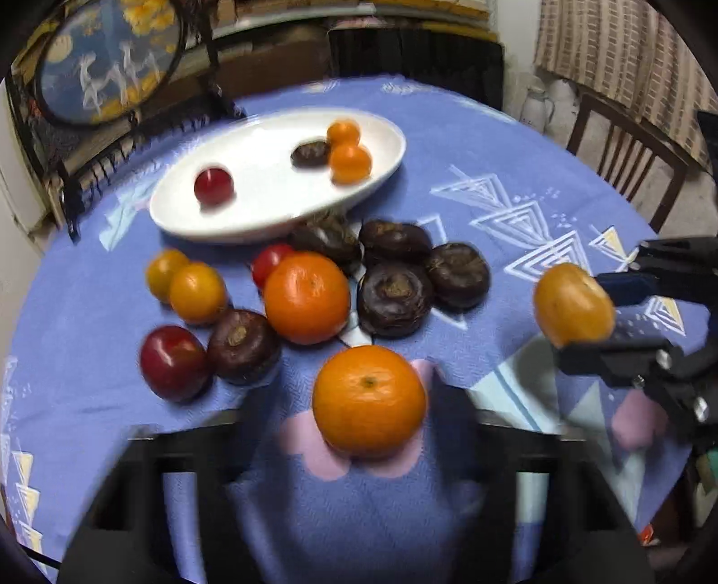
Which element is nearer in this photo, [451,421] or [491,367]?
[451,421]

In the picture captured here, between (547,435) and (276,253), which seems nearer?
(547,435)

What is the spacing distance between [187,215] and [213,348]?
0.160 meters

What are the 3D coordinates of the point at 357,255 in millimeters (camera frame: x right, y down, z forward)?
(-1, -22, 162)

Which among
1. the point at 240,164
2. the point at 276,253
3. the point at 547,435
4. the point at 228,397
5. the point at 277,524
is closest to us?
the point at 547,435

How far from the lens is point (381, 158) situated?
24.6 cm

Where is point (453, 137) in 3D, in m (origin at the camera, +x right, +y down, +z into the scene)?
(0.123, -0.200, 0.306)

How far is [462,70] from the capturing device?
1.005 metres

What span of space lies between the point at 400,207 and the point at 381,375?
15.9 centimetres

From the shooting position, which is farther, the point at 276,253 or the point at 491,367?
the point at 276,253

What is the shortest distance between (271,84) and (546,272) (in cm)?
127.1

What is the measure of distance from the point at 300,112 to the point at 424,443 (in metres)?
0.381

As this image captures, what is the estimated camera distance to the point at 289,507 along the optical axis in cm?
9.2

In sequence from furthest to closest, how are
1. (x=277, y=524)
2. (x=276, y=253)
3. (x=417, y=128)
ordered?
1. (x=417, y=128)
2. (x=276, y=253)
3. (x=277, y=524)

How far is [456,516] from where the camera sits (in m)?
0.085

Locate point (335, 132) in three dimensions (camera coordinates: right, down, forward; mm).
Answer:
(-24, -164, 251)

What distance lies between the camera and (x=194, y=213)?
0.720ft

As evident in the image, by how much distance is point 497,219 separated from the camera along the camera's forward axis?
203 millimetres

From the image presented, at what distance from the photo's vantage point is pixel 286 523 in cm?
8.8

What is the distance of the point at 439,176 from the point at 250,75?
44.35 inches

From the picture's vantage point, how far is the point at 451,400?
8.8 cm

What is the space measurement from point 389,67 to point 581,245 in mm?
2519

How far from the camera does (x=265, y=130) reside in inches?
12.08
